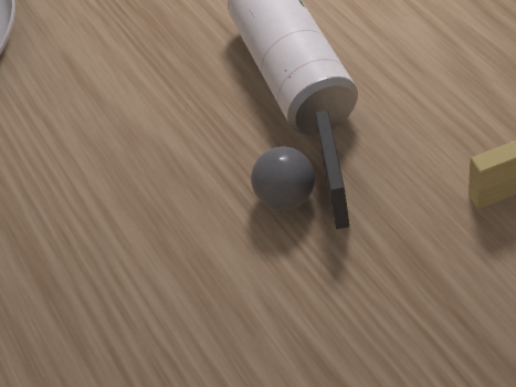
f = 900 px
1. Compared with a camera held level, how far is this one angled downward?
53°
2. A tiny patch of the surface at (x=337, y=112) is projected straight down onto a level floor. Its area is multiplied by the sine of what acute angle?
0°
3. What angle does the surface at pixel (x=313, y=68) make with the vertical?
88°
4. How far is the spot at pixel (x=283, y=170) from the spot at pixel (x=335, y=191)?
0.04 metres
